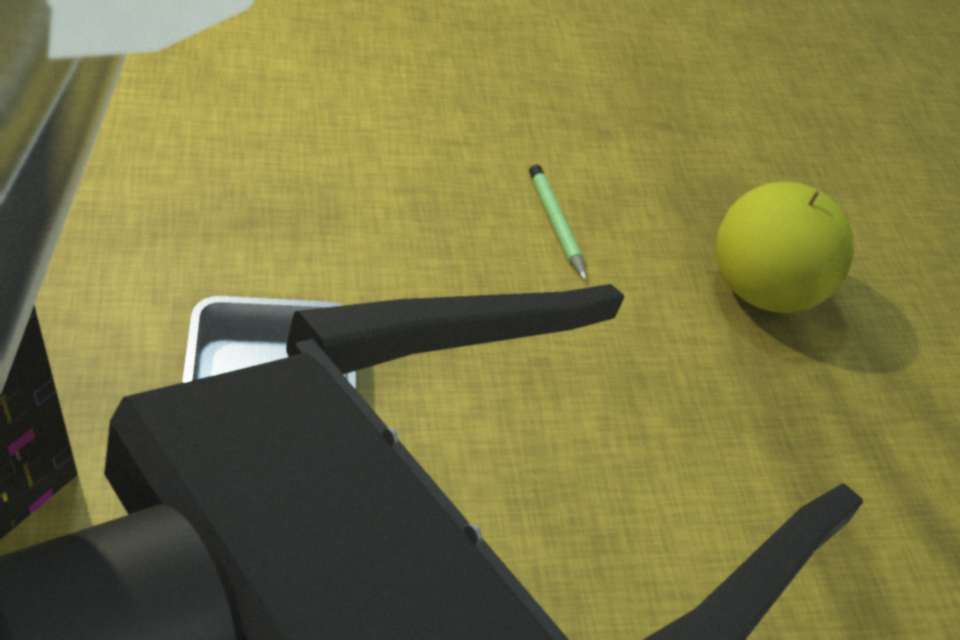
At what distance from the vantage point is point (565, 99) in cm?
73.5

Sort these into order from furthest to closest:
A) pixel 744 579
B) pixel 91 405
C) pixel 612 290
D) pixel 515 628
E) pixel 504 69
pixel 504 69
pixel 91 405
pixel 612 290
pixel 744 579
pixel 515 628

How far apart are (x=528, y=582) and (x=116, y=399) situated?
0.229m

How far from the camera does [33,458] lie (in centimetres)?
44.0

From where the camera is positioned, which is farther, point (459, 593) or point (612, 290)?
point (612, 290)

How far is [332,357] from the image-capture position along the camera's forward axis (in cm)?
27.8

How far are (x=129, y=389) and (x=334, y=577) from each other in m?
0.348

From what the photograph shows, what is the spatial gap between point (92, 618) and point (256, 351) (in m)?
0.373

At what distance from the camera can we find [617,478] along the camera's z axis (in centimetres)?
53.6

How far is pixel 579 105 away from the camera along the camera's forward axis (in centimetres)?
73.4

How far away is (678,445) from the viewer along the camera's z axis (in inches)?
21.93

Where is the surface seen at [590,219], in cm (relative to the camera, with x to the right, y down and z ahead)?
(7.3, -6.7, 65.9)

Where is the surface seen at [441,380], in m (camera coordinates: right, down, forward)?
(-0.021, 0.034, 0.556)

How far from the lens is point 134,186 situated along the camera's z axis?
1.984 ft

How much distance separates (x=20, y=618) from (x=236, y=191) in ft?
1.552

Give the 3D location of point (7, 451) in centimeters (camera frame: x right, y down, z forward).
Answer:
(-19.9, 5.6, 42.0)

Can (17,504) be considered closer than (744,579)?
No

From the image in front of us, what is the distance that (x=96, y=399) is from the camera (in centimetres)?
50.9

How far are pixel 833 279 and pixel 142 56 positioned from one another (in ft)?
1.561

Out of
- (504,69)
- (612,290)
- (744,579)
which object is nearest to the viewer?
(744,579)

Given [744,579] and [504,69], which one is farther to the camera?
[504,69]

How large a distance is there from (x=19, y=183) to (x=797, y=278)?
1.671 feet

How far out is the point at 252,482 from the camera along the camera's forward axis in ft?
0.714
